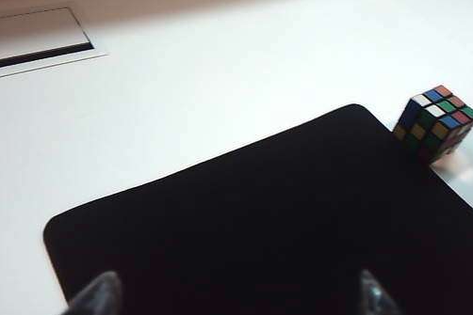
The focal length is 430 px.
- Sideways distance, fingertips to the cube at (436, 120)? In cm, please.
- 17.1 cm to the right
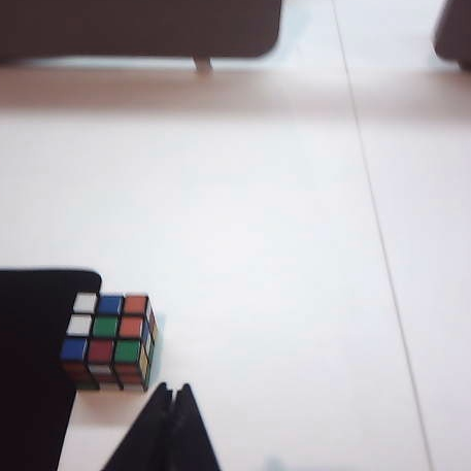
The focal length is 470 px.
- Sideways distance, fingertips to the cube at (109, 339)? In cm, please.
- 7.4 cm to the left
